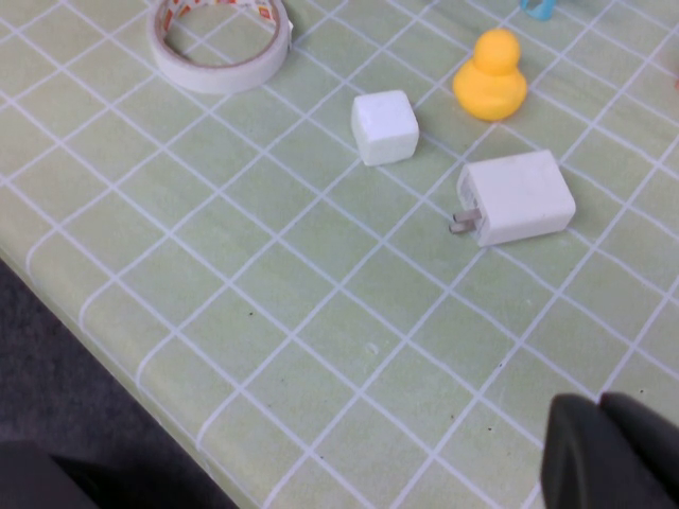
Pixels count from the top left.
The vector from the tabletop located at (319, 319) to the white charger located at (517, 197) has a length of 133 millimetres.
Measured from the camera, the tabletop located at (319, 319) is 361 millimetres away.
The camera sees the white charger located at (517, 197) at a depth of 369 millimetres.
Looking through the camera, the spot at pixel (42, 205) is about 386 millimetres away.
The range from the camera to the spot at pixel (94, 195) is 391 millimetres.
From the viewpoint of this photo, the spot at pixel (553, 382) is 350 millimetres away.
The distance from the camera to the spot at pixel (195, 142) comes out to 412 millimetres.
